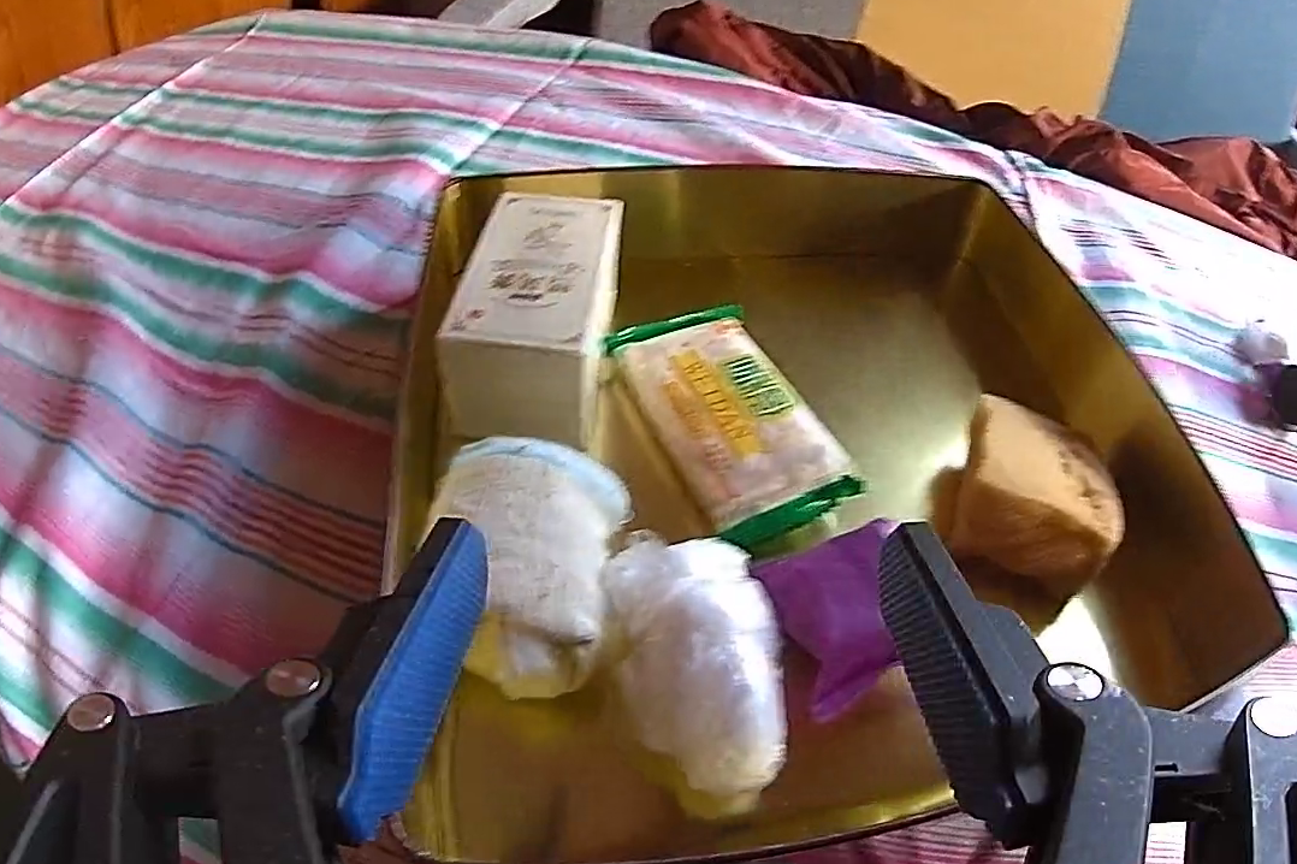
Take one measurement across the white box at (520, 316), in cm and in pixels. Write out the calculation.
Actual size ~ 5.8 cm
Opposite edges: (448, 308), (608, 326)
Size in pixels = sqrt((608 - 448)**2 + (326 - 308)**2) = 161 px
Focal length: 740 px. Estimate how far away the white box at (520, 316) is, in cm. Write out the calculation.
Distance = focal length * actual size / size in pixels = 740 * 5.8 / 161 = 26.7 cm
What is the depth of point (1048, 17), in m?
0.890
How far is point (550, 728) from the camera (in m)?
0.194
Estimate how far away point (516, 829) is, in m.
0.169
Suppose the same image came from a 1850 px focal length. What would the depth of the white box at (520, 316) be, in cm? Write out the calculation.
Distance = focal length * actual size / size in pixels = 1850 * 5.8 / 161 = 66.6 cm
